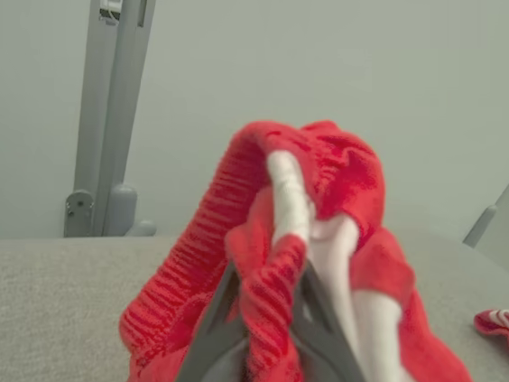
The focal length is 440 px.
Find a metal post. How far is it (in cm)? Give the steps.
Location: (113, 87)
Endpoints: (83, 81), (140, 88)
Span in the image = √((140 − 83)² + (88 − 81)²) = 57 px
Real span ≈ 7.0 cm
Distance from the camera = focal length × real span ÷ span in the image = 440 × 7.0 ÷ 57 = 54.0 cm
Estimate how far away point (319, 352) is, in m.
0.07
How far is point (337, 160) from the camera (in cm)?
11.0
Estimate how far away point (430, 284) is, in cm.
47.5
